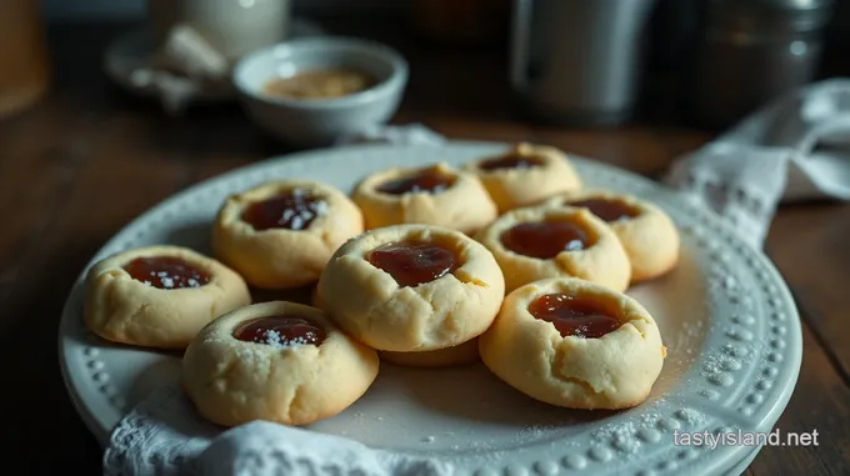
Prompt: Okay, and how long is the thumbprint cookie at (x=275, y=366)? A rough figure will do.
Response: 5 cm

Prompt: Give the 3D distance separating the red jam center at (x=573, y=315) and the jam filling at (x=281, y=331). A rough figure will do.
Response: 8 cm

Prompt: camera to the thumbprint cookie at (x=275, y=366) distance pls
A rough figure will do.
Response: 37 cm

